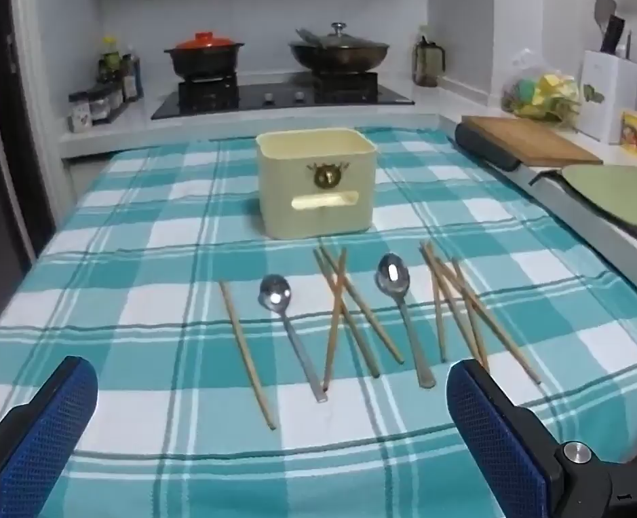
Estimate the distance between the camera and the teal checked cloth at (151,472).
278 millimeters
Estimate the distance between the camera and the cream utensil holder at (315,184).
561 millimeters
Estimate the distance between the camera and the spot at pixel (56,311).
439 millimeters
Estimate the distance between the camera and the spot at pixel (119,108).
1142 millimeters
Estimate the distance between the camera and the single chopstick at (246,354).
403 millimeters
